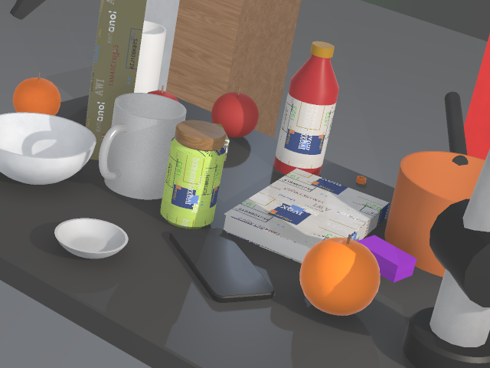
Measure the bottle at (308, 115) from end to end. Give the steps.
Physical size ~ 17.1 cm
Edge pixels: (297, 167), (324, 42)
Size in pixels = sqrt((324 - 297)**2 + (167 - 42)**2) = 128 px
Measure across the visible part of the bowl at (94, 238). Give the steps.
Physical size ~ 7.5 cm
Edge pixels: (57, 238), (127, 238)
Size in pixels = 127 - 57 = 70 px
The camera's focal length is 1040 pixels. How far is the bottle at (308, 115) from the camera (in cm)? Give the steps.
Depth = focal length * physical size / size in pixels = 1040 * 17.1 / 128 = 138.9 cm
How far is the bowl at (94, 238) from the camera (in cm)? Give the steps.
Depth = focal length * physical size / size in pixels = 1040 * 7.5 / 70 = 111.4 cm
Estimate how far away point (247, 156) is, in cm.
144.6
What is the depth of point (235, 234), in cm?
121.8
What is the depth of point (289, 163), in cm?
140.4
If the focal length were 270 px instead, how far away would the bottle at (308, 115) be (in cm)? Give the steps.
Depth = focal length * physical size / size in pixels = 270 * 17.1 / 128 = 36.1 cm
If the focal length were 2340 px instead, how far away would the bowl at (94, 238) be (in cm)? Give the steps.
Depth = focal length * physical size / size in pixels = 2340 * 7.5 / 70 = 250.7 cm
